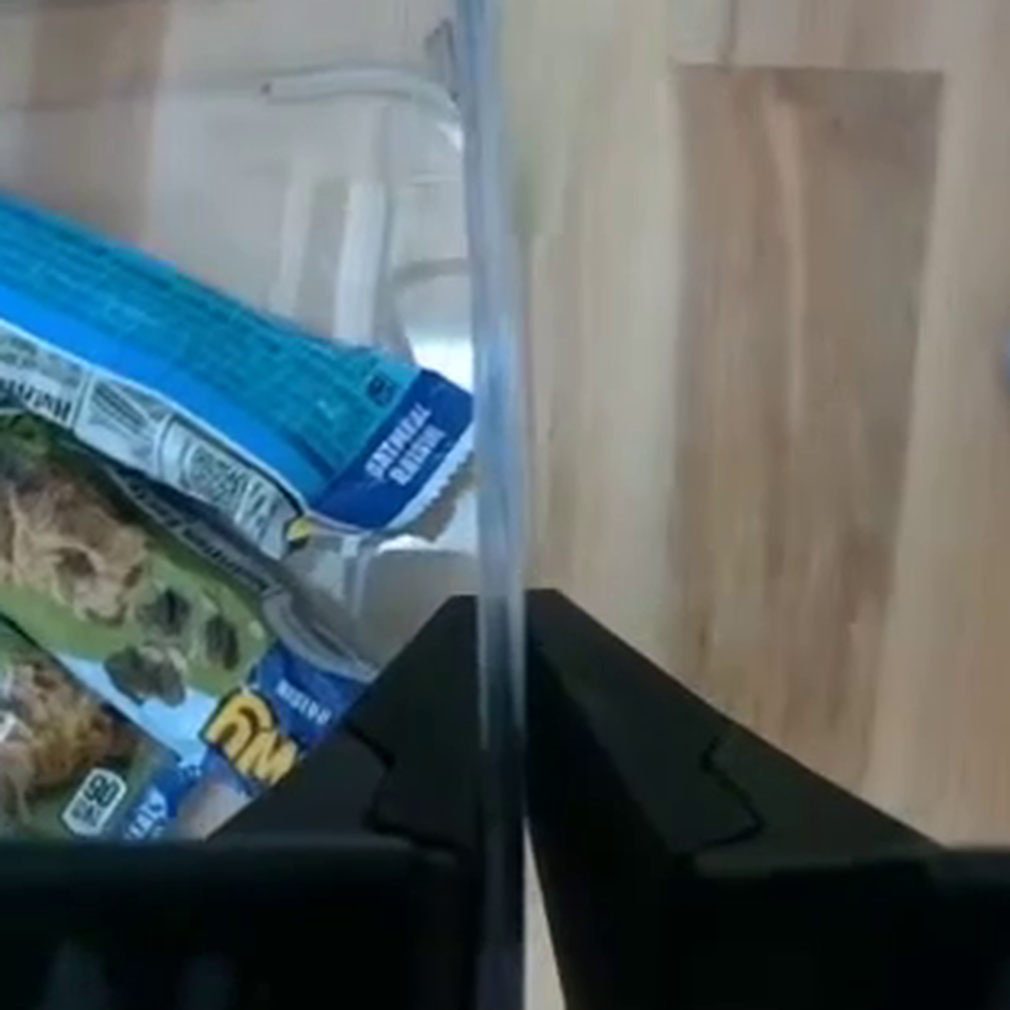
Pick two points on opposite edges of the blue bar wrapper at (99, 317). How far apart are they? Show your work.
True span ≈ 3.1 cm
Edges: (49, 418), (133, 252)
Apparent span = √((133 − 49)² + (418 − 252)²) = 186 px
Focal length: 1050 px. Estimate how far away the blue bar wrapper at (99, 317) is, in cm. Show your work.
Depth = focal length × true span / apparent span = 1050 × 3.1 / 186 = 17.5 cm
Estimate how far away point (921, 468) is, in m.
0.157
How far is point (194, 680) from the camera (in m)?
0.159
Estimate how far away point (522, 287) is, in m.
0.172
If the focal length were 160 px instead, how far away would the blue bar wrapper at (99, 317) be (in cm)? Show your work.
Depth = focal length × true span / apparent span = 160 × 3.1 / 186 = 2.7 cm
